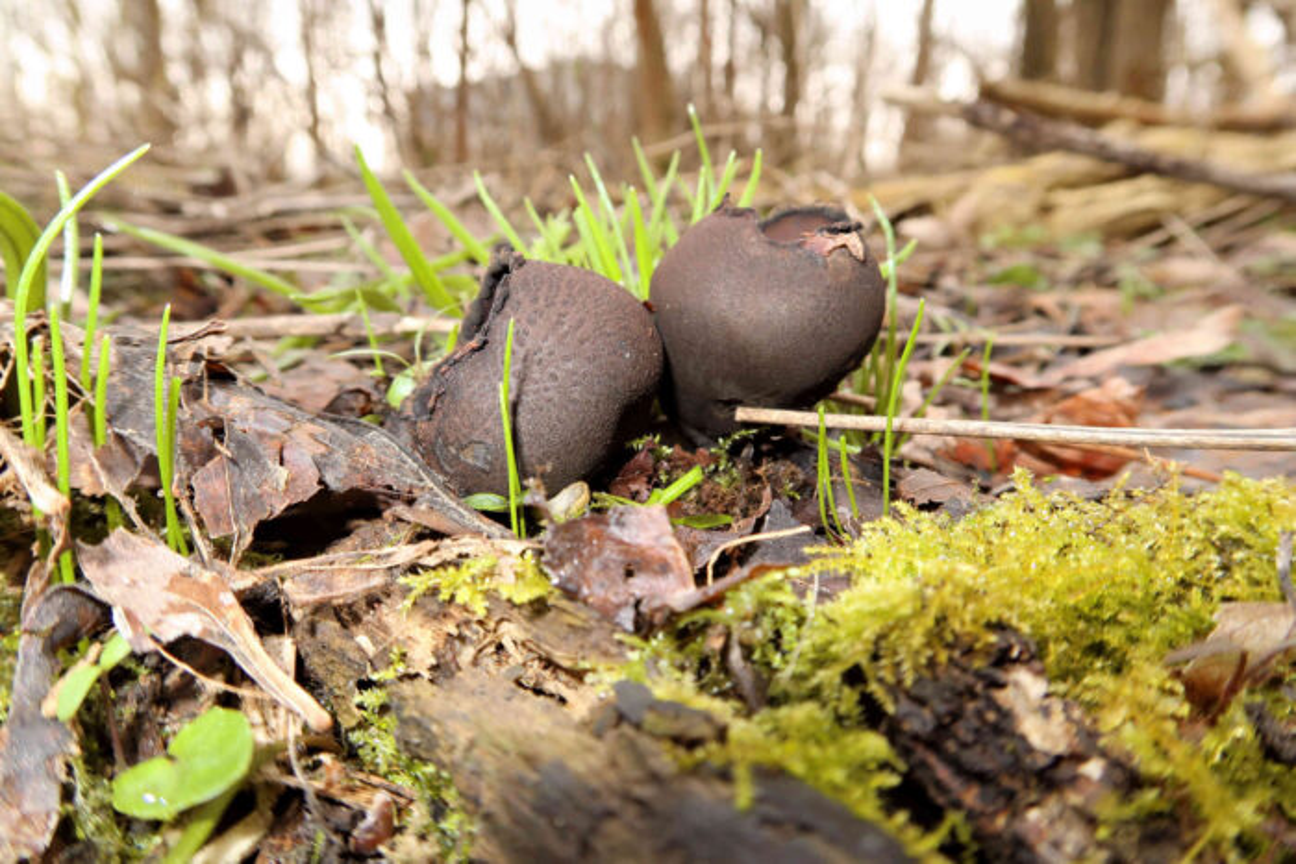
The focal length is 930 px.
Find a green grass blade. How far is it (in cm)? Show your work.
Location: (34, 271)
Opposite edges: (23, 437), (145, 145)
Size in pixels = √((145 − 23)² + (437 − 145)²) = 316 px
Actual size ≈ 5.1 cm
Distance from the camera = focal length × actual size / size in pixels = 930 × 5.1 / 316 = 15.0 cm
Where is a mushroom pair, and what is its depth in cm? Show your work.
Location: (635, 352)
Opposite edges: (398, 426), (876, 271)
Size in pixels = √((876 − 398)² + (426 − 271)²) = 503 px
Actual size ≈ 9.5 cm
Distance from the camera = focal length × actual size / size in pixels = 930 × 9.5 / 503 = 17.6 cm
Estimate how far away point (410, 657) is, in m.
0.147
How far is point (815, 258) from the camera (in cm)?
17.6
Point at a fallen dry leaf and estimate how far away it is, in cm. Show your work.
Location: (184, 611)
Opposite edges: (76, 544), (332, 720)
Size in pixels = √((332 − 76)² + (720 − 544)²) = 311 px
Actual size ≈ 4.9 cm
Distance from the camera = focal length × actual size / size in pixels = 930 × 4.9 / 311 = 14.7 cm
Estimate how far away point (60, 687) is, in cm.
14.1
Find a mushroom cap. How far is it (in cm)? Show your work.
Location: (547, 380)
Opposite edges: (426, 461), (639, 302)
Size in pixels = √((639 − 426)² + (461 − 302)²) = 266 px
Actual size ≈ 4.9 cm
Distance from the camera = focal length × actual size / size in pixels = 930 × 4.9 / 266 = 17.1 cm
